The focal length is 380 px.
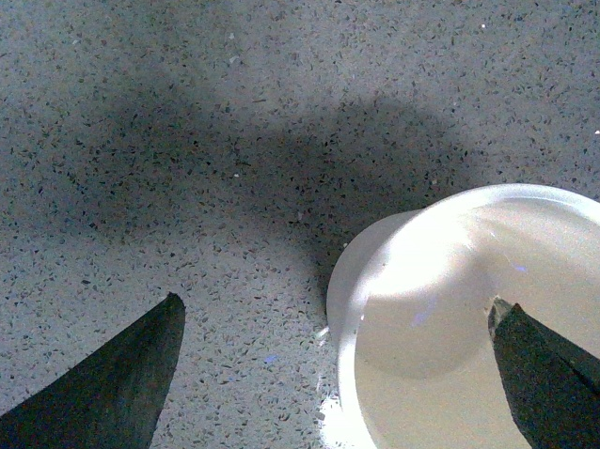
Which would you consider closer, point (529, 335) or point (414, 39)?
point (529, 335)

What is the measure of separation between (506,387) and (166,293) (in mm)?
138

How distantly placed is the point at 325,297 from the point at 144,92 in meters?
0.13

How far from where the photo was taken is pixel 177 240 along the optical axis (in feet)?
0.56

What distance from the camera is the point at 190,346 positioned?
6.70 inches

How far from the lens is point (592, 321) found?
125 mm

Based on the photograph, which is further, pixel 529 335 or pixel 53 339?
pixel 53 339

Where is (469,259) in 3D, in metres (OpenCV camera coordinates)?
(0.079, 0.016, 0.174)

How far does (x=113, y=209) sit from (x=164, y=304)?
0.10 m

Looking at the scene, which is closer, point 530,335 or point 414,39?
point 530,335

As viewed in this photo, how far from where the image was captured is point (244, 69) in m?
0.18

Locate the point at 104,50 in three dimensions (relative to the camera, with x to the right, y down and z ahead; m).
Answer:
(-0.093, -0.083, 0.178)

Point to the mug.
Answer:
[469,319]

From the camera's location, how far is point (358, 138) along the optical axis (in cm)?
17.7

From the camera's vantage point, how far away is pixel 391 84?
179mm

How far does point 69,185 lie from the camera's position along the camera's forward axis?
0.17 metres

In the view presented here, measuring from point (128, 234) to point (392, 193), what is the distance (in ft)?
0.41

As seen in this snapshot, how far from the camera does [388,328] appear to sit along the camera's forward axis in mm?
173
